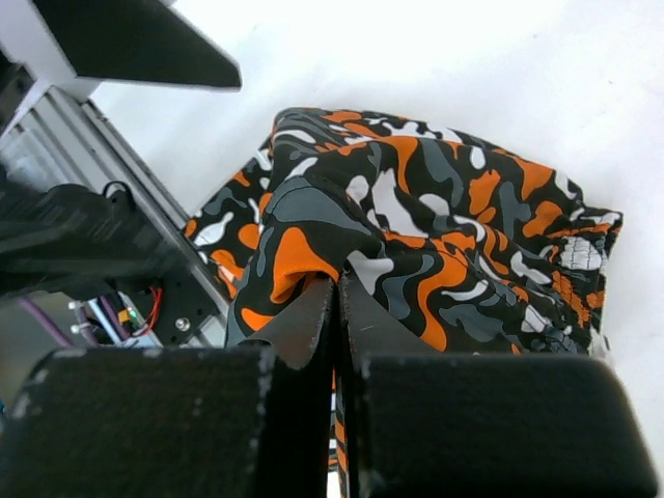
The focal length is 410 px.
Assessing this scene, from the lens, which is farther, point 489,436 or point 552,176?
point 552,176

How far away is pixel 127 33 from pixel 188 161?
1.136 ft

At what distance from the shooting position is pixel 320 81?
1.576ft

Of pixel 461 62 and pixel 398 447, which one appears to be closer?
pixel 398 447

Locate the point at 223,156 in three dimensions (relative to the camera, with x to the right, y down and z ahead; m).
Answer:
(-0.141, -0.123, 0.489)

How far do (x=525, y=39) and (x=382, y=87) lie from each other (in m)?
0.155

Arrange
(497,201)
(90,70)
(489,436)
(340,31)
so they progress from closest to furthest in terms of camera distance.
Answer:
(489,436) → (90,70) → (497,201) → (340,31)

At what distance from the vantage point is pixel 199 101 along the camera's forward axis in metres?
0.523

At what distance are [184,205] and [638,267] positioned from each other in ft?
1.527

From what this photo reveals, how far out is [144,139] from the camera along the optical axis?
0.531 metres

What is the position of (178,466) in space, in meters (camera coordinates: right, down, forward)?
(-0.014, 0.018, 0.035)

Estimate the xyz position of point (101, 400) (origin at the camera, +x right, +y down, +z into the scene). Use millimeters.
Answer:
(-22, 13, 38)

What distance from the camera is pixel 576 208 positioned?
367 millimetres

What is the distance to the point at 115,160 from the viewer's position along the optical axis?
1.656 feet

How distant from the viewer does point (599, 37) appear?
0.408 metres

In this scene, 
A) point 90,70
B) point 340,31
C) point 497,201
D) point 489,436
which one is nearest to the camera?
point 489,436

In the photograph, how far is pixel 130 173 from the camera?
499mm

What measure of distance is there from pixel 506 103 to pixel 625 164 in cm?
12.3

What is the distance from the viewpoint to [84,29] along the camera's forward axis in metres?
0.165

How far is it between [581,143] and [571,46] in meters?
0.109

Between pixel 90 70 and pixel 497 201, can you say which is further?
pixel 497 201

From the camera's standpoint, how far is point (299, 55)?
498 millimetres
